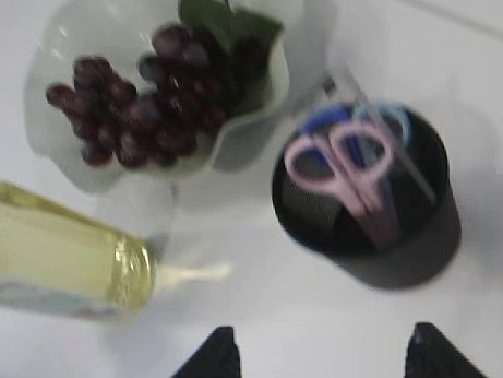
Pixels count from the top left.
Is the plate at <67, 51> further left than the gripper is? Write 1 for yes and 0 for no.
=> 1
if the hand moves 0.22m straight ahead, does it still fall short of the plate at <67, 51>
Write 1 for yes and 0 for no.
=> 1
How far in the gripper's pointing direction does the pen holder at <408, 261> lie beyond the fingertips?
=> 13.6cm
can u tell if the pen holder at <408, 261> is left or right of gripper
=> right
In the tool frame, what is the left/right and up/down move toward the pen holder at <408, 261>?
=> right: 4.7cm, down: 5.3cm
